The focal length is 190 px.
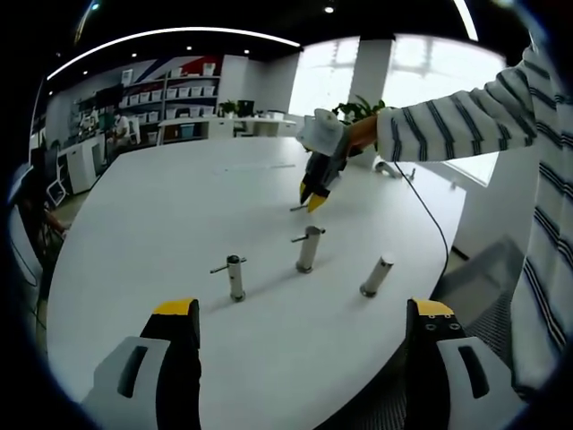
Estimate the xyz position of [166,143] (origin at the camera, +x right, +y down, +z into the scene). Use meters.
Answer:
(-3.366, -1.904, 3.649)

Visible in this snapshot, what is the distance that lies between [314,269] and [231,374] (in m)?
0.181

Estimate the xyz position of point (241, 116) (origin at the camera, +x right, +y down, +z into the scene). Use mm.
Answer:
(-1125, -1957, 3135)

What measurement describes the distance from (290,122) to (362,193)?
299.7 centimetres

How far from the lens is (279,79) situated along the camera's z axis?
3.936 m

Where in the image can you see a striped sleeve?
[466, 117]

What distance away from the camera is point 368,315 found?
0.676 ft

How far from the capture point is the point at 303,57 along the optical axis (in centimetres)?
317.8

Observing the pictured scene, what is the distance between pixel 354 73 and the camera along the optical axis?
230.1cm

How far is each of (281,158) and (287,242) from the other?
0.524 meters

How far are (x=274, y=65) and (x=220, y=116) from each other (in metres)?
2.680

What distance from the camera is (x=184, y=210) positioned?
32.8cm

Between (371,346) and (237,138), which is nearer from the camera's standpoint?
(371,346)

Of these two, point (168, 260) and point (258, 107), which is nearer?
point (168, 260)

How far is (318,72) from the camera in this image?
3.002 meters

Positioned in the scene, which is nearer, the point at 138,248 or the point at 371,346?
the point at 371,346

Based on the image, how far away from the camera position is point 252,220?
0.339 m

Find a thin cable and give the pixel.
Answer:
(436, 223)

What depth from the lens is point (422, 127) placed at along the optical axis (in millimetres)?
234
